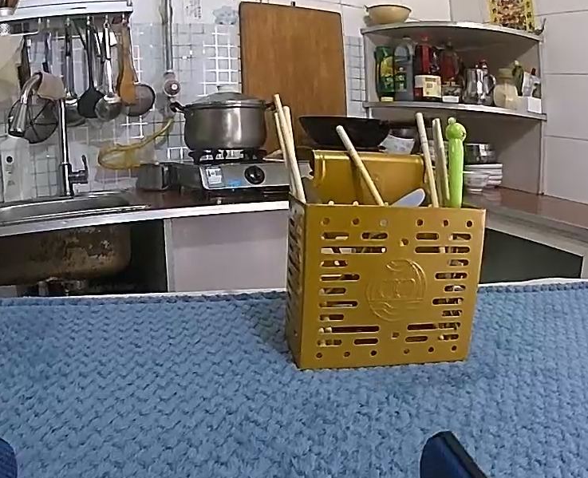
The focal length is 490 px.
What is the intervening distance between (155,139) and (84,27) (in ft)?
1.521

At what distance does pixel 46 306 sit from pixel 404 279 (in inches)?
14.50

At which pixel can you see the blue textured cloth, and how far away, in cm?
[184,432], 28.2 cm

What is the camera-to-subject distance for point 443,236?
1.226 ft

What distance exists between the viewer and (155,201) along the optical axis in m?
1.280

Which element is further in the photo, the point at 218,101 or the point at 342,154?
the point at 218,101

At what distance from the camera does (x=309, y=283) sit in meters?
0.364

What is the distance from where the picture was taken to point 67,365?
354 millimetres

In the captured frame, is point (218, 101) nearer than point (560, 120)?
Yes

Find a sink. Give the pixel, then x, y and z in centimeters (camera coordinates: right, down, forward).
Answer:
(49,249), at (-59.3, 1.4, 109.7)

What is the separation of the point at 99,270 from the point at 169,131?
65.1cm

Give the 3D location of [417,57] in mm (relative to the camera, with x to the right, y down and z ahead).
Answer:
(506, -722, 1834)

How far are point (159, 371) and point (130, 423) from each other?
0.241ft

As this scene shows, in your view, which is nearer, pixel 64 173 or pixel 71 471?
pixel 71 471

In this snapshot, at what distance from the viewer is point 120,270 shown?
123.6 centimetres

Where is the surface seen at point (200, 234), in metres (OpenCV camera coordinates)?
(-0.234, -0.014, 1.229)

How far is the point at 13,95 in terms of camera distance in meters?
1.312

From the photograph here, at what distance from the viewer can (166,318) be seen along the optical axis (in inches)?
18.37

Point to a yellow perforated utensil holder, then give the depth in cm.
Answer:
(385, 282), 37.4 cm

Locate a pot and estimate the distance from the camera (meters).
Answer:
(224, 125), 1.357 meters

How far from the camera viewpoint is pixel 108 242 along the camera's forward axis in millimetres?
1177
